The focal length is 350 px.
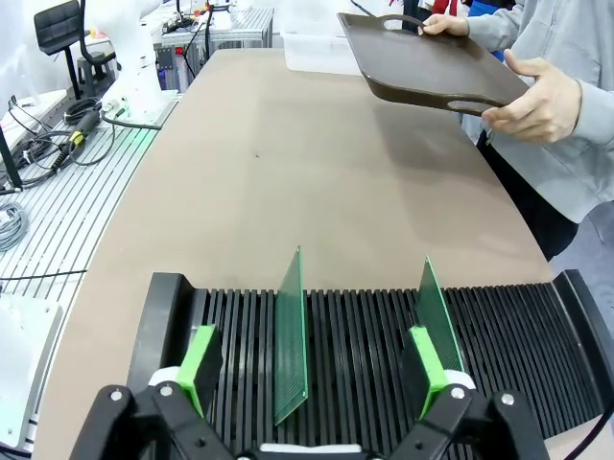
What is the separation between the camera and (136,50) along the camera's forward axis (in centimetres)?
74.0

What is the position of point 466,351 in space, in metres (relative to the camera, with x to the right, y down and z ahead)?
(0.149, 0.104, 0.284)

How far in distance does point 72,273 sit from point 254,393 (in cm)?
43.2

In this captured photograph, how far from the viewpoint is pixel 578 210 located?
1.582 ft

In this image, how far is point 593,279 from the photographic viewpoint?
1538 millimetres

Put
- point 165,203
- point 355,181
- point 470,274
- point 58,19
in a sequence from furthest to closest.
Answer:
point 58,19 → point 355,181 → point 165,203 → point 470,274

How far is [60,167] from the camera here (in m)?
0.700

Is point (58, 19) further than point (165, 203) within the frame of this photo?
Yes

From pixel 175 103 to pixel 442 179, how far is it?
32.25 inches

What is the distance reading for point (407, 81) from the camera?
39.7cm

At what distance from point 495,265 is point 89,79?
3.507 meters

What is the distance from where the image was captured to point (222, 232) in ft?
1.315

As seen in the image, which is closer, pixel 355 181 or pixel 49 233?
pixel 355 181

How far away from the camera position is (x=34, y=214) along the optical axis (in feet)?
1.941

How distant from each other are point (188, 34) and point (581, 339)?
2.078 metres

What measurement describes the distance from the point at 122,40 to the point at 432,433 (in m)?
0.989

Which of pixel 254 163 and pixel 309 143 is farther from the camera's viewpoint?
pixel 309 143

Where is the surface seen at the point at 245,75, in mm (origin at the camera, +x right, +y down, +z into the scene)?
(-151, -402, 764)

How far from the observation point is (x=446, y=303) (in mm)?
322

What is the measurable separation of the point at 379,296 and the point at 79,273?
494 millimetres

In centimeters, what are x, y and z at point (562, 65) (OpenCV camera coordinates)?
(40.8, -27.8, 38.4)

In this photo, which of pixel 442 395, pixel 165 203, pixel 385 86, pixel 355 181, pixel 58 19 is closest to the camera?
pixel 442 395

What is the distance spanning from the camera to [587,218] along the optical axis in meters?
1.947
